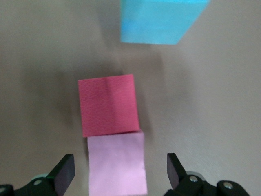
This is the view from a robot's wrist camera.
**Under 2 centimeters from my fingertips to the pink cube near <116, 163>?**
Yep

